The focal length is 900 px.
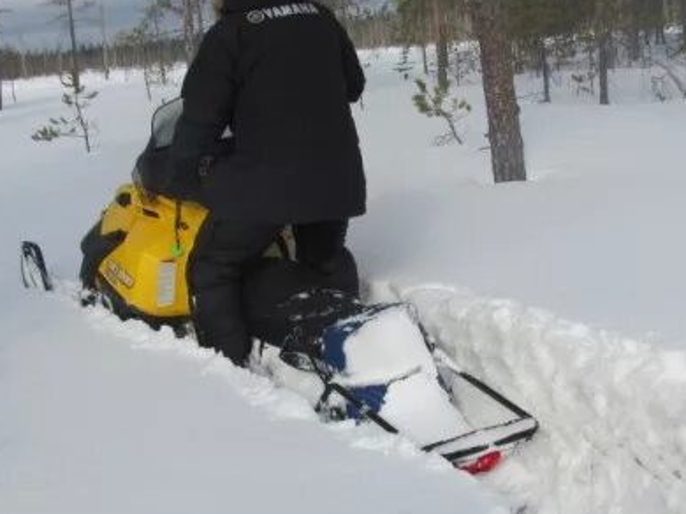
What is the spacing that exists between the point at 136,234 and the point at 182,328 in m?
0.55

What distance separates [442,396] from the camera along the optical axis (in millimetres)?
3393

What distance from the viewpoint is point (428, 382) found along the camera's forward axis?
343cm

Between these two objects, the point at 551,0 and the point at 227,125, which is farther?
the point at 551,0

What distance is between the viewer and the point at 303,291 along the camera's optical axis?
415 cm

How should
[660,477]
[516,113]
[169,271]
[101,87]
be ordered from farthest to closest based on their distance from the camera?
1. [101,87]
2. [516,113]
3. [169,271]
4. [660,477]

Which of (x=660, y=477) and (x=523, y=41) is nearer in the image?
(x=660, y=477)

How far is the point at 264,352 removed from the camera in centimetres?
416

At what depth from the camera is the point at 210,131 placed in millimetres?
4164

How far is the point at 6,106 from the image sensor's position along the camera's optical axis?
33.2 m

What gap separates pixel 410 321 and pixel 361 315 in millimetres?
212

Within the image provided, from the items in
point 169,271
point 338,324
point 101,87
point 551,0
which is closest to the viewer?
point 338,324

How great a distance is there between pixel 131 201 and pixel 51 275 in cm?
175

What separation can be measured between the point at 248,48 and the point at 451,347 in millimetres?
1671

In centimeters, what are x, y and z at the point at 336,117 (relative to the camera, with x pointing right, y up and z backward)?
(-3, 65, -424)

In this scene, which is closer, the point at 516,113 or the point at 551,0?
the point at 516,113

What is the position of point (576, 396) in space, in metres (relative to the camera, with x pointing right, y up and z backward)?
(0.92, -0.55, -3.53)

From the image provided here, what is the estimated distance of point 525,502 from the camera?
126 inches

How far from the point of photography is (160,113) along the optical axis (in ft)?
16.8

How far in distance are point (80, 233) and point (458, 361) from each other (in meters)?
4.88

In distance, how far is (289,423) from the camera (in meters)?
3.48

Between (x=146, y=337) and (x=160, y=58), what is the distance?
116 feet

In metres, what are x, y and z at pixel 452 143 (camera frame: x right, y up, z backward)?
(1.24, 1.27, -10.15)
